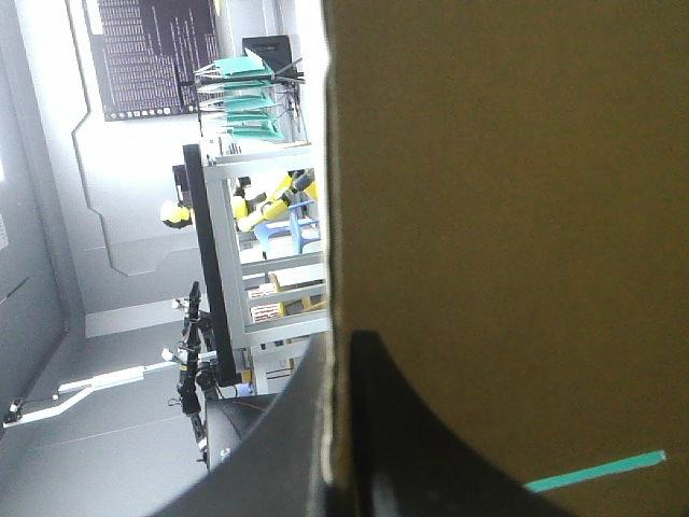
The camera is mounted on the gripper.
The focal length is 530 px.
<question>At what distance from the camera does the metal shelf rack at <231, 248> appear? Roughly is fine.</question>
<answer>About 1.8 m.</answer>
<question>How far is the surface at <153, 288> from where the picture was taken? Roughly is fine.</question>
<answer>About 5.2 m.</answer>
<question>Who is nearer to the camera, the surface at <213, 163> or the surface at <116, 277>?</question>
<answer>The surface at <213, 163>.</answer>
<question>Tell me the distance from the viewpoint to the surface at <84, 123>. Roughly is fine.</question>
<answer>About 4.7 m.</answer>
